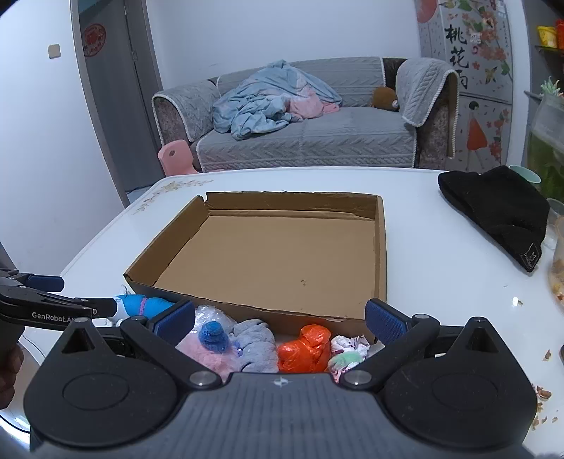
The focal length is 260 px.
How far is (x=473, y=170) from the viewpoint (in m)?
1.24

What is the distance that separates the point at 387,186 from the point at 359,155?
760 mm

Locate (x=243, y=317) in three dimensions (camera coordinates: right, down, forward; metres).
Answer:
(-0.036, 0.077, 0.249)

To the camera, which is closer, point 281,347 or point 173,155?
point 281,347

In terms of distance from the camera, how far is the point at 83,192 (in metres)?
1.15

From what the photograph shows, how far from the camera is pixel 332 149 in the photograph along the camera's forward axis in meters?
1.19

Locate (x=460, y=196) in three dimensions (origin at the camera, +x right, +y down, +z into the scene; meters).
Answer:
(0.311, -0.075, 0.364)

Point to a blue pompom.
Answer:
[213,335]

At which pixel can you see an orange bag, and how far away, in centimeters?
(302, 347), 19.9 centimeters

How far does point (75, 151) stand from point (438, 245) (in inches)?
64.61

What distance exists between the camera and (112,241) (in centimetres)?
49.4

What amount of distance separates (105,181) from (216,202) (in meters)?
1.31

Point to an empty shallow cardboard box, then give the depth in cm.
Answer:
(282,247), 37.9 cm

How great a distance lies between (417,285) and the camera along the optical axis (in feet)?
0.94

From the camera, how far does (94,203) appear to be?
1.25m

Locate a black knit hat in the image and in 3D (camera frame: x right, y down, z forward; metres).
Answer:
(500, 211), at (0.342, -0.044, 0.294)

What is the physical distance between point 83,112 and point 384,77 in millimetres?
1870

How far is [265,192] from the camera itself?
1.442 ft

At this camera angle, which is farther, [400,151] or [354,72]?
[354,72]

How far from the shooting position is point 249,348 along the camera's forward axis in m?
0.21

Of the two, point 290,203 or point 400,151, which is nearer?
point 290,203
